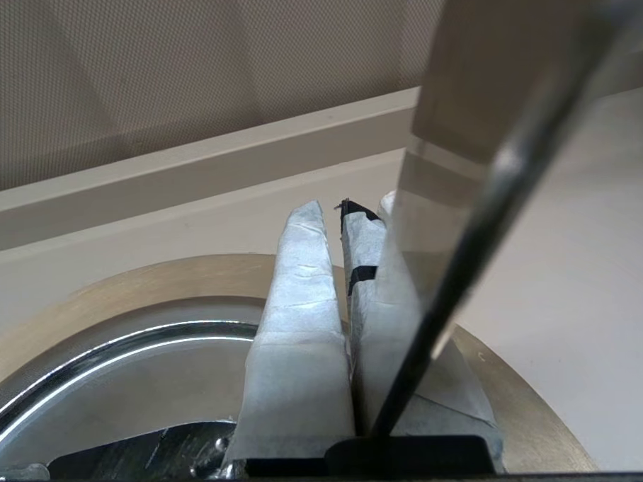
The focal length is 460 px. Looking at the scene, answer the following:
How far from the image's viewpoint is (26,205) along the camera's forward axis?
0.220m

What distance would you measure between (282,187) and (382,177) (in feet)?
0.184

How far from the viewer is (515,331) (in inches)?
7.96

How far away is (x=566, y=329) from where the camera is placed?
0.203 m

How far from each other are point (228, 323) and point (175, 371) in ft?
0.096

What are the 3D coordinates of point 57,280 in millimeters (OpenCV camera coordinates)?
(-131, 20, 220)

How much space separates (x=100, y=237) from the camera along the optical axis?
234mm

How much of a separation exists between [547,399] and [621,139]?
166 mm

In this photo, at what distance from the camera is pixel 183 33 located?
0.701 ft

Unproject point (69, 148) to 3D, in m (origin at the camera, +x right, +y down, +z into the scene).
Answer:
(-0.135, -0.049, 0.237)

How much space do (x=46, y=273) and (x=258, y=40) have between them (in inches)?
6.28

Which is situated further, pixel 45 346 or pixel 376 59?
pixel 376 59

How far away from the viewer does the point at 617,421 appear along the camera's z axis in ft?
0.594

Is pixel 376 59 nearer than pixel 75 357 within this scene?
No

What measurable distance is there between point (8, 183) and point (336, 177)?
0.180 m

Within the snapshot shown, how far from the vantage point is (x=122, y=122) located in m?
0.237

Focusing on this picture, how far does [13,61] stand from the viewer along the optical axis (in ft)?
0.640

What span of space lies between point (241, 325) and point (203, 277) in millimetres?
32

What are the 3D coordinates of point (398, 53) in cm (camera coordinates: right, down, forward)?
(4.4, -10.9, 26.5)

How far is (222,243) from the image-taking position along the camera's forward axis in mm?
233
